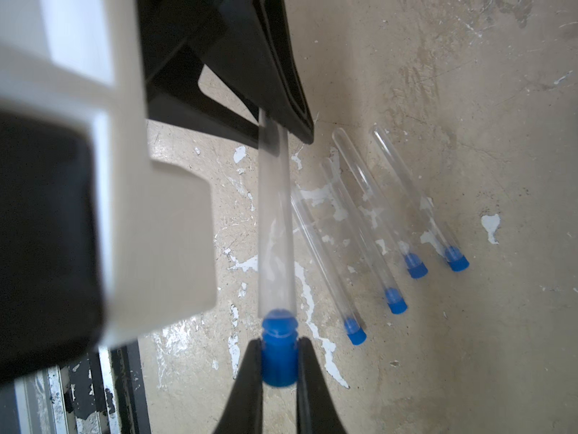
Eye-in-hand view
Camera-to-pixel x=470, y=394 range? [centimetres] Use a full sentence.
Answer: The picture puts pixel x=470, y=394 at a depth of 26.4 cm.
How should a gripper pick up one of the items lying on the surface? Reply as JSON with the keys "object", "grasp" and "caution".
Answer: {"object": "clear tube with a blue cap", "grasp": "close the fingers across the narrow width of the tube, near its middle", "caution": "grip gently and avoid knocking the tubes beside it, as they may roll"}
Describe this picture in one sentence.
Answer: A black and white gripper is seen close up over a worn, beige-grey surface with chipped patches, with one clear blue-capped tube at its fingers and four similar tubes lying on the surface.
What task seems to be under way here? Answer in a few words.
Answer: Picking up capped plastic tubes
